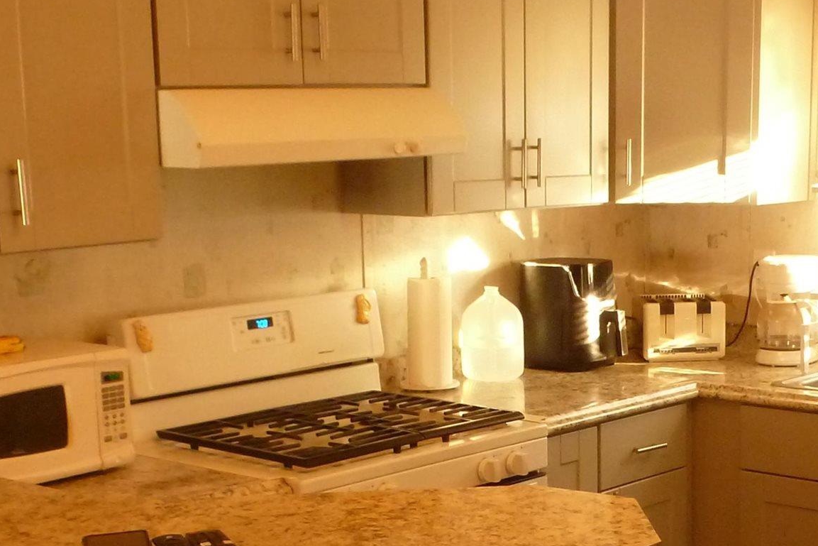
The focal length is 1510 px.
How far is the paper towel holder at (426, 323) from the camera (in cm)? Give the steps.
Opposite edges: (426, 258), (426, 390)
Real size ≈ 34.9 cm
Size in pixels = 390 - 258 = 132 px
Depth = focal length × real size / size in pixels = 1510 × 34.9 / 132 = 399.2 cm
